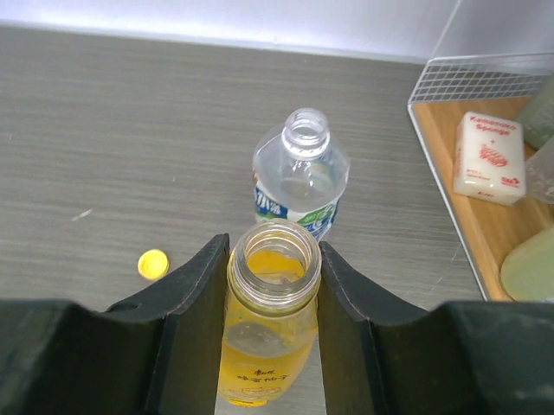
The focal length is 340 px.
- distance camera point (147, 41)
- 55.0 centimeters or so.
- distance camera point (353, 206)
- 40.5 centimeters or so.
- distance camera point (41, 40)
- 55.0 centimeters or so.
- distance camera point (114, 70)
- 51.6 centimeters or so.
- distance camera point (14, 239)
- 37.9 centimeters or so.
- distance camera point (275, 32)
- 55.5 centimeters or so.
